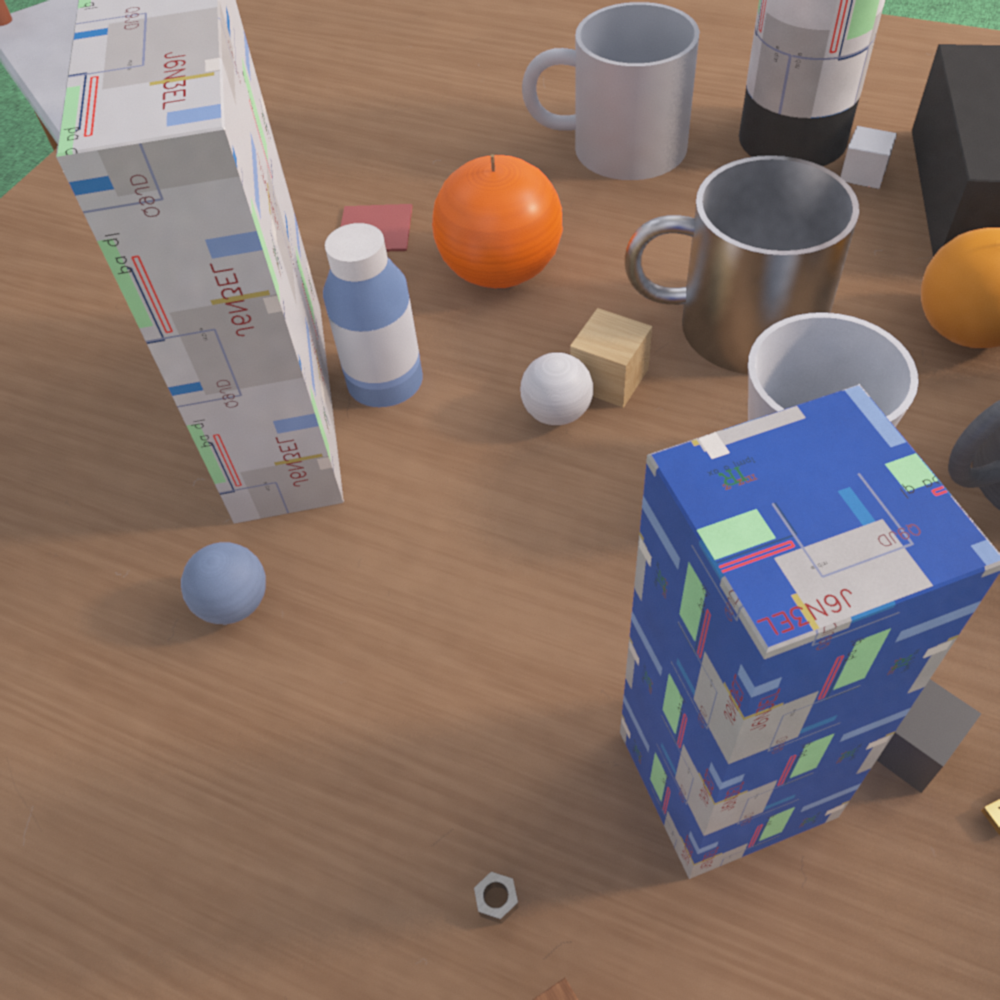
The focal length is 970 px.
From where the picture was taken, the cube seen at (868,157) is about 642 mm away.
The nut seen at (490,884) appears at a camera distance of 396 mm.
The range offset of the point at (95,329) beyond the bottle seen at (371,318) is 109 mm.
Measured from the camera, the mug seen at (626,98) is 630 mm away.
